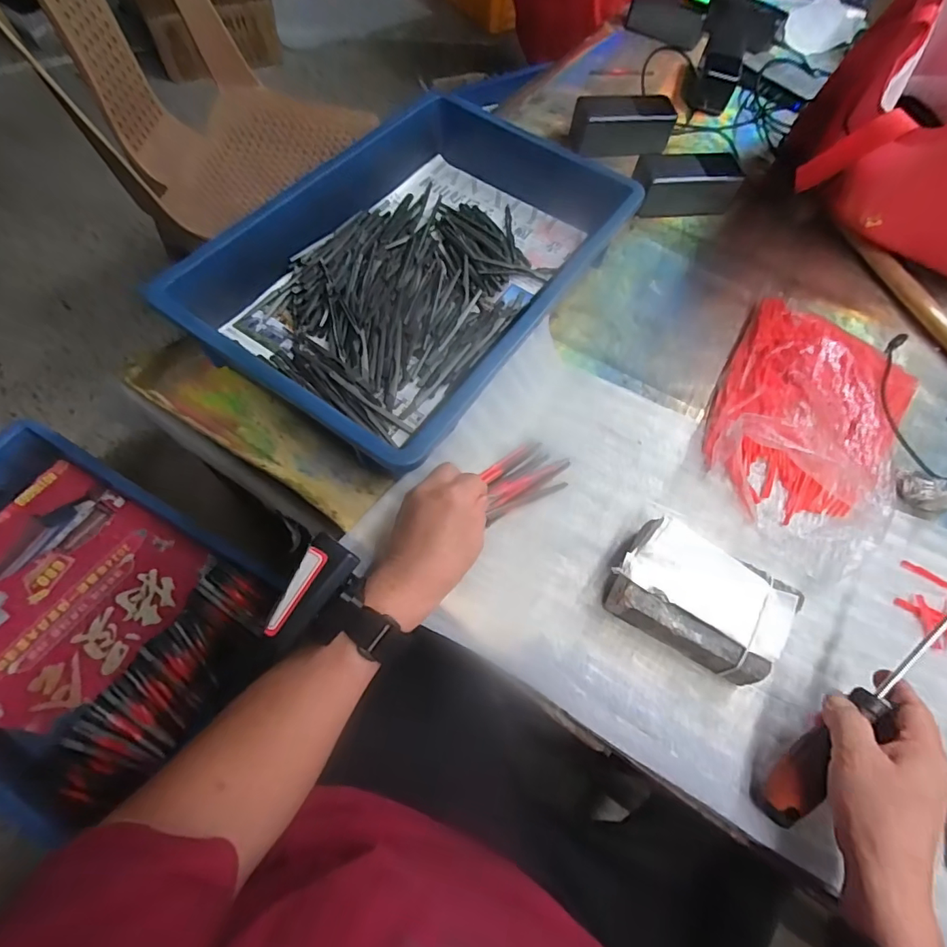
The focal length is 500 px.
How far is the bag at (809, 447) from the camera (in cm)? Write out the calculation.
Edge pixels: (857, 337), (766, 536)
Actual span ≈ 21.0 cm
Apparent span = √((857 − 766)² + (536 − 337)²) = 219 px
Depth = focal length × actual span / apparent span = 500 × 21.0 / 219 = 47.9 cm
